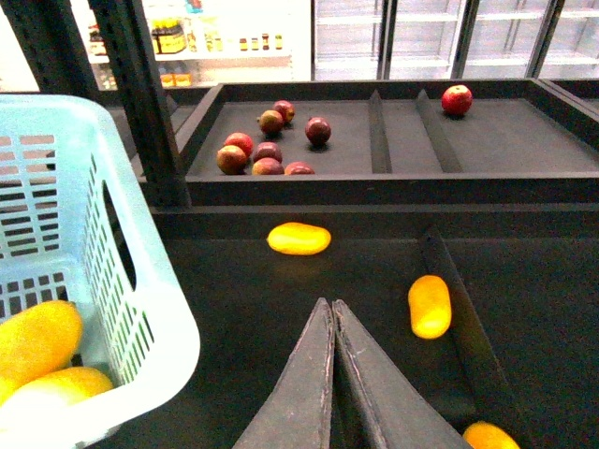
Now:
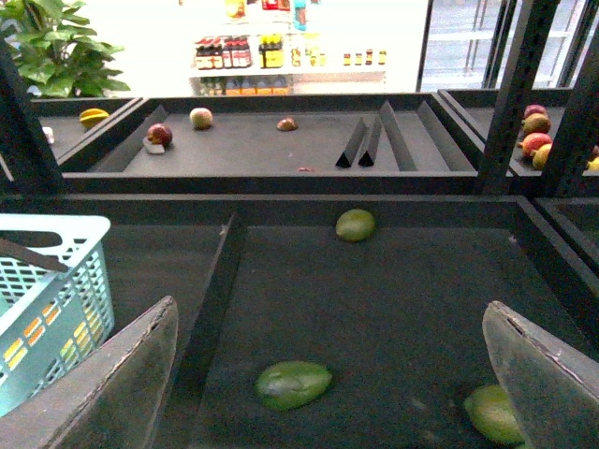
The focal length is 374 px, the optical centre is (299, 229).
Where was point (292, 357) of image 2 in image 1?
hidden
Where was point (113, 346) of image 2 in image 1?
on the gripper
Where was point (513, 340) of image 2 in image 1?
on the gripper
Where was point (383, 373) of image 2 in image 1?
hidden
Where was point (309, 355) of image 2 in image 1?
hidden
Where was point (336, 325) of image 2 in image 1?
hidden
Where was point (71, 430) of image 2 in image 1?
on the gripper
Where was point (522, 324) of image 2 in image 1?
on the gripper
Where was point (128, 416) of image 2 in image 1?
on the gripper
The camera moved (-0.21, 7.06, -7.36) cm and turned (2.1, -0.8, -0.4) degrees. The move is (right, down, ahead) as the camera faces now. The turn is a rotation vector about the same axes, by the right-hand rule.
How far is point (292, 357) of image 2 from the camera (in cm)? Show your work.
Same point in image 1: hidden, so can't triangulate
Estimated depth ≈ 56.0 cm
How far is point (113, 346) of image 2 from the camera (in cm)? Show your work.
Same point in image 1: it moves with the camera, so can't triangulate
Estimated depth ≈ 7.6 cm
